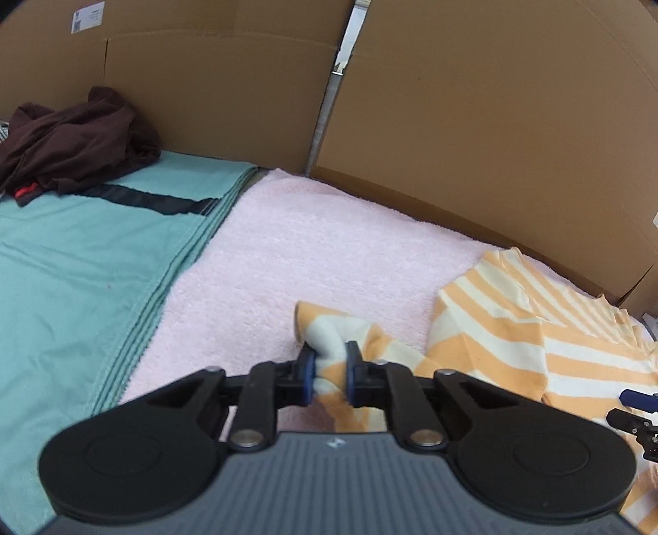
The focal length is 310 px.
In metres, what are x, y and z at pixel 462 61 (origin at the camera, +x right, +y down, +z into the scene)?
(0.133, -0.224, 0.248)

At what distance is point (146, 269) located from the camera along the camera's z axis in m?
0.188

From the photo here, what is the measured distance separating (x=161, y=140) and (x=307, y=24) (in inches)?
9.83

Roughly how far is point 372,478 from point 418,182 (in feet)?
1.151

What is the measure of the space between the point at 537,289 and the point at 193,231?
373mm

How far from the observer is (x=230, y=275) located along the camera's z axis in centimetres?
20.5

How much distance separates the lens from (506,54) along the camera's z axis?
0.233 meters

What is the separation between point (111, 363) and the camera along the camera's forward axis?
12.6 centimetres

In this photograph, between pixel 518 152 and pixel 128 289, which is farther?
pixel 518 152

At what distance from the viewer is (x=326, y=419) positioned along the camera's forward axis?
5.55 inches

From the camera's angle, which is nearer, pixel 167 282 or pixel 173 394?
pixel 173 394

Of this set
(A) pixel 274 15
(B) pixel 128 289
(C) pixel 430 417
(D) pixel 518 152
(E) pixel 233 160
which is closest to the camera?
(C) pixel 430 417

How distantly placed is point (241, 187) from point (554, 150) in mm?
382

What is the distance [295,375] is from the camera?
0.103 meters

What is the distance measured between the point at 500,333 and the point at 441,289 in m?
0.064

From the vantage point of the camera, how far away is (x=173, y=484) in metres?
0.040

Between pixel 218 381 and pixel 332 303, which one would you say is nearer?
pixel 218 381

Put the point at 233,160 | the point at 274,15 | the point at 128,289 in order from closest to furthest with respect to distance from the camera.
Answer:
the point at 128,289 → the point at 274,15 → the point at 233,160

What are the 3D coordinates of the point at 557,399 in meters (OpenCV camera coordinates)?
(0.180, 0.104, 0.188)

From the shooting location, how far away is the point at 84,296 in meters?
0.154

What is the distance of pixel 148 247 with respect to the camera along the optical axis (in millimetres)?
207

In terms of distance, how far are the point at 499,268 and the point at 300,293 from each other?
9.10 inches

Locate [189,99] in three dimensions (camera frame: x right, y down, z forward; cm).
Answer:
(-19.1, -22.4, 31.6)
